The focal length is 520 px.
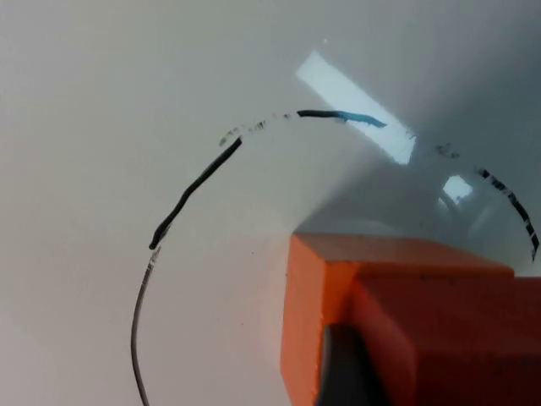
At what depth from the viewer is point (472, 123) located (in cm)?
18.2

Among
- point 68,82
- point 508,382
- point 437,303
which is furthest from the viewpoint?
point 68,82

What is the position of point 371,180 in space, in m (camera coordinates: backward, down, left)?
(-0.179, -0.011, -0.034)

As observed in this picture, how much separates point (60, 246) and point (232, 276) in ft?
0.185

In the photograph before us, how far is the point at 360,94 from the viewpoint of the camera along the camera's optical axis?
0.576ft

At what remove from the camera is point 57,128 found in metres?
0.165

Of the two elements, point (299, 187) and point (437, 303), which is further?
point (299, 187)

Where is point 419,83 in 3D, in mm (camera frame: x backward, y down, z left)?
(-178, -44, -50)

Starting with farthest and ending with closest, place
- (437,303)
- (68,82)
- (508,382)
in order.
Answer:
(68,82) > (437,303) > (508,382)

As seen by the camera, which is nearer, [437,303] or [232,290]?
[437,303]

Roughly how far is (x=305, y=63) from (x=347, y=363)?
0.110 meters

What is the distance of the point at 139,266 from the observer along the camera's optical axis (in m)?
0.171

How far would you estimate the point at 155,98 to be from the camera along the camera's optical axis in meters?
0.168

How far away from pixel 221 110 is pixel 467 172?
89 mm

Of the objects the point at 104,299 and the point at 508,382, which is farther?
the point at 104,299

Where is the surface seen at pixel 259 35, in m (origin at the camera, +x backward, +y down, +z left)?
(-0.170, -0.058, 0.004)

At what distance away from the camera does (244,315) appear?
17.7cm

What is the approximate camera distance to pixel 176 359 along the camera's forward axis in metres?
0.176

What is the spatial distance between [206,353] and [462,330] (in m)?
0.108

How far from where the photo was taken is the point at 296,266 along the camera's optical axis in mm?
160

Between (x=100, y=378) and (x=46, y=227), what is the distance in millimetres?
53

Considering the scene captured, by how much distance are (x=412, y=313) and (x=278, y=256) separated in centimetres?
8.4

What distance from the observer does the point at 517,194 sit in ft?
0.612
